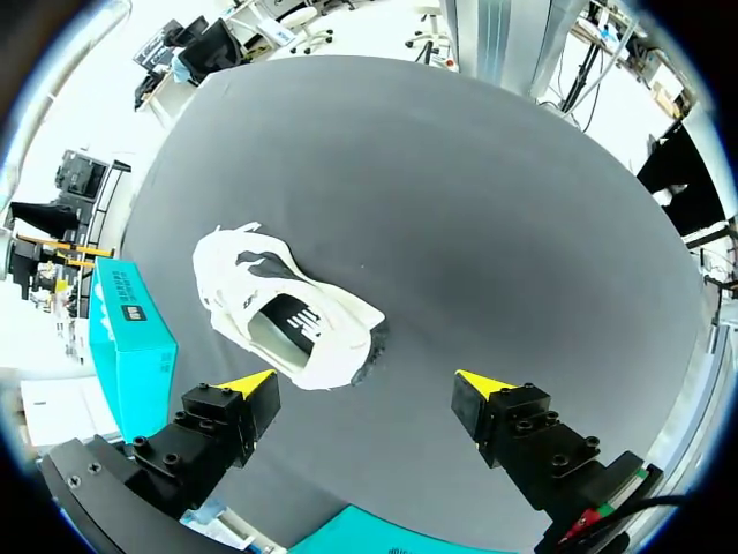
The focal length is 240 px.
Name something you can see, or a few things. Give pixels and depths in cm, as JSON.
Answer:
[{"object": "shoe", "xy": [278, 313], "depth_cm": 25.2}]

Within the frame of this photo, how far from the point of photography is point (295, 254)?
0.970 feet

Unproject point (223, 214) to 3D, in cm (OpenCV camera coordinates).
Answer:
(-23.9, -11.4, 34.3)

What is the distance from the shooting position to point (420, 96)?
27.3cm

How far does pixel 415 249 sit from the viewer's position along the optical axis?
25.8 centimetres

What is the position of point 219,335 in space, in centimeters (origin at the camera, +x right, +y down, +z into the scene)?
(-22.8, 8.1, 32.2)

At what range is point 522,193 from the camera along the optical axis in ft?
0.754

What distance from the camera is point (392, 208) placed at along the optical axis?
26.9cm

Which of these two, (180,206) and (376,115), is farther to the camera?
(180,206)

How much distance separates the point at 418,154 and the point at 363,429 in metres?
0.341

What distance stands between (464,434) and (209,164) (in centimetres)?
61.8

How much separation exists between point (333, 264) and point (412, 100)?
263mm

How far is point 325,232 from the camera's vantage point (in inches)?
11.32

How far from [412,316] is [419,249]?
0.072m

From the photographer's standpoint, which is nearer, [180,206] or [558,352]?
[558,352]

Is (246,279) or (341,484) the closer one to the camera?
(246,279)

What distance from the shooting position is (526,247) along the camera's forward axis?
22.6 centimetres

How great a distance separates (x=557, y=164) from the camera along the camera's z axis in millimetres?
217
